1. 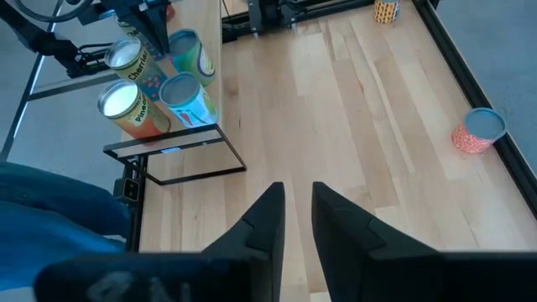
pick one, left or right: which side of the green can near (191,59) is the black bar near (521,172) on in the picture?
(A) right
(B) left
(A)
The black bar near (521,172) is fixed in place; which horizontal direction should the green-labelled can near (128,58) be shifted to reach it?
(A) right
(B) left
(A)
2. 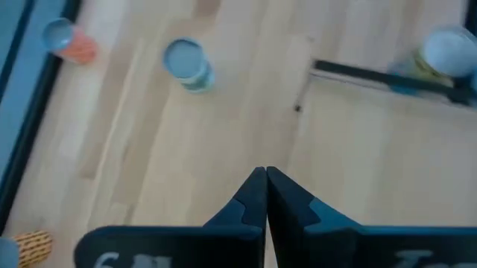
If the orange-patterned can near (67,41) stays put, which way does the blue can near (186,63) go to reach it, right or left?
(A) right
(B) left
(B)
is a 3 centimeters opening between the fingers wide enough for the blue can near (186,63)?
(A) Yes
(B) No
(B)
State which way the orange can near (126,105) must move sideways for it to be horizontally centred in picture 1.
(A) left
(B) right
(B)
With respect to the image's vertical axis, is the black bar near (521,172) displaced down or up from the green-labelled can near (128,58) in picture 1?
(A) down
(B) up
(A)
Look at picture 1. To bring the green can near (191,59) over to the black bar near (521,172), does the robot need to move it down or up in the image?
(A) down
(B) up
(A)
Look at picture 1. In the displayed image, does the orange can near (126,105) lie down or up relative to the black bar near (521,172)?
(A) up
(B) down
(A)
